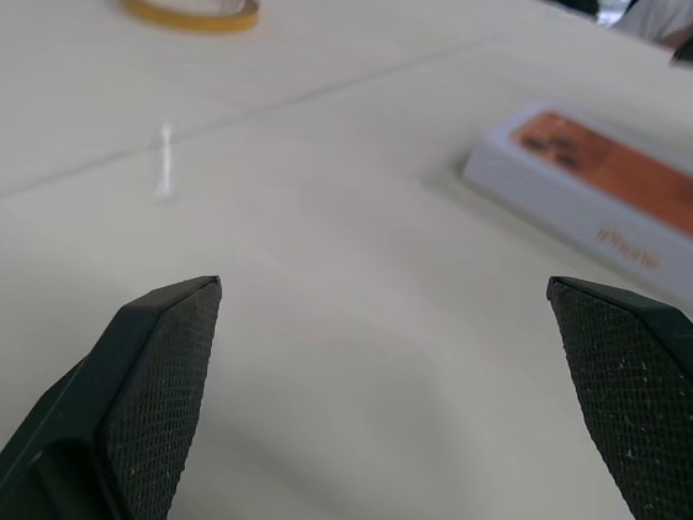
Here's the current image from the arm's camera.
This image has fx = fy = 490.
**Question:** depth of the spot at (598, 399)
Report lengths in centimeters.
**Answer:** approximately 8.5 cm

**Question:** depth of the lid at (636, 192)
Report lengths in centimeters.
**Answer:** approximately 24.6 cm

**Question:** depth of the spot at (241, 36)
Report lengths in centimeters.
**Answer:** approximately 35.2 cm

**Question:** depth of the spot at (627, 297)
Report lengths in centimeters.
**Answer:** approximately 8.4 cm

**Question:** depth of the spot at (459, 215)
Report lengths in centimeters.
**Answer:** approximately 24.0 cm

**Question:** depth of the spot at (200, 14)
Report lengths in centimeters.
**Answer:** approximately 37.1 cm

